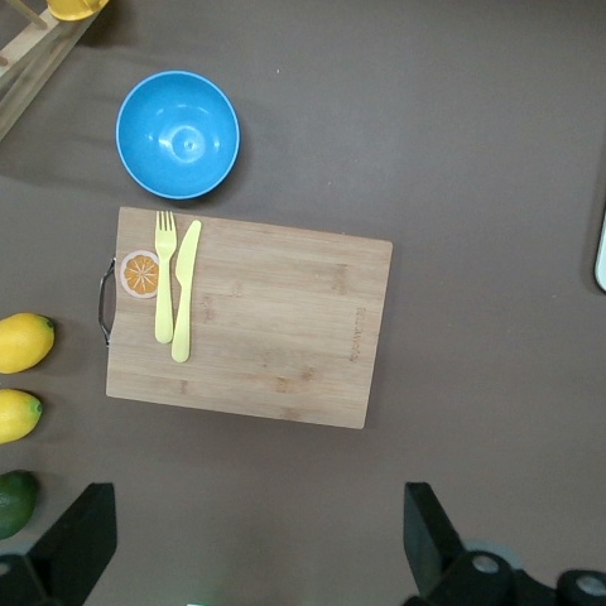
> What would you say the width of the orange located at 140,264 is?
1.8in.
